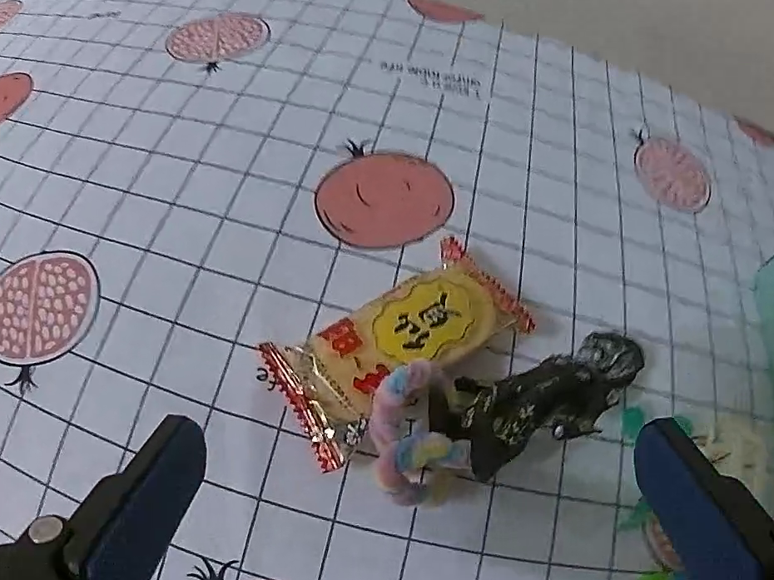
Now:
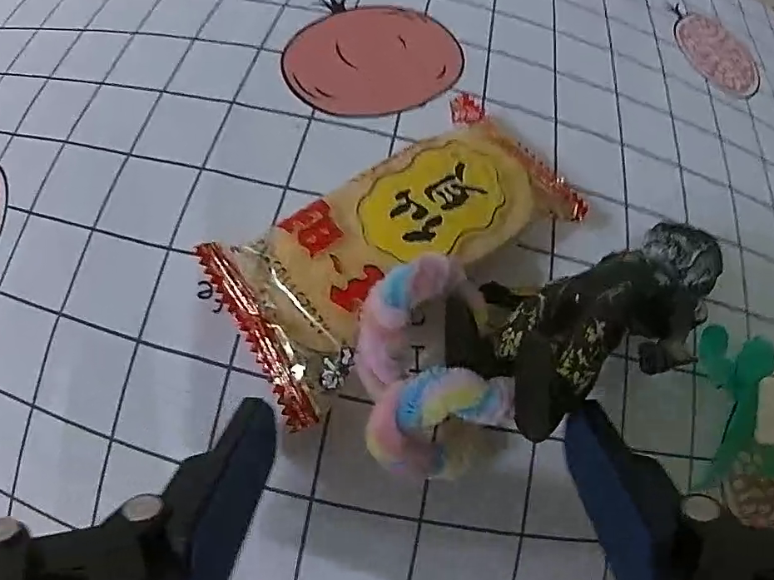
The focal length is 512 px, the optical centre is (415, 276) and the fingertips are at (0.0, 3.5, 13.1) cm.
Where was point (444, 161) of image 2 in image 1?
[432, 292]
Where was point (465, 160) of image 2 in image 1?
[448, 291]
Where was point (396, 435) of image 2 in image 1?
[394, 476]
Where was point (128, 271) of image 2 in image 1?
[203, 357]
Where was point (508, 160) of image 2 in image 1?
[479, 290]
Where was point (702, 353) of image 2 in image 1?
[625, 427]
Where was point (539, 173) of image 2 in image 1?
[501, 300]
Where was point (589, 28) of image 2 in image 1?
[559, 163]
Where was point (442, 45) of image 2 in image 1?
[438, 187]
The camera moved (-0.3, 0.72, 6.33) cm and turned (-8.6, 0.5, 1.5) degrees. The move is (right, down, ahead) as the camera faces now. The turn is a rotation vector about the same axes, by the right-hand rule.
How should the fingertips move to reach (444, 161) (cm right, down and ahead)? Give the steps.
Same point in image 1: (432, 292)
Lens distortion: small
With the camera's turn undone = (432, 292) rotated by (8.6, -0.5, -1.5) degrees = (427, 214)
Shift in y = 214 - 161 = 53 px
Pixels from centre = 214 - 276 = -62 px
Depth = (focal length * move down - pixels from centre * move ahead) / shift = (512 * 0.72 - (-62) * 6.33) / 53 = (368.64 - (-392.46)) / 53 = 761.1 / 53 = 14.4 cm
Right of the camera = (x - centre x) * depth / focal length = (444 - 415) * 14.4 / 512 = 0.8 cm
Down from the camera = (y - centre y) * depth / focal length = (161 - 276) * 14.4 / 512 = -3.2 cm
From the fingertips = (right, down, depth) - fingertips = (0.8, -3.2, 14.4) - (0.0, 3.5, 13.1) = (0.8, -6.7, 1.3) cm
Between the fingers? no
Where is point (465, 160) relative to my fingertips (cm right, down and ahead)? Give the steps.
Same point in image 1: (448, 291)
Lens distortion: small
With the camera's turn undone = (448, 291) rotated by (8.6, -0.5, -1.5) degrees = (443, 213)
Shift in y = 213 - 160 = 53 px
Pixels from centre = 213 - 276 = -63 px
Depth = (focal length * move down - pixels from centre * move ahead) / shift = (512 * 0.72 - (-63) * 6.33) / 53 = (368.64 - (-398.79)) / 53 = 767.43 / 53 = 14.5 cm
Right of the camera = (x - centre x) * depth / focal length = (465 - 415) * 14.5 / 512 = 1.4 cm
Down from the camera = (y - centre y) * depth / focal length = (160 - 276) * 14.5 / 512 = -3.3 cm
From the fingertips = (right, down, depth) - fingertips = (1.4, -3.3, 14.5) - (0.0, 3.5, 13.1) = (1.4, -6.8, 1.4) cm
Between the fingers? no
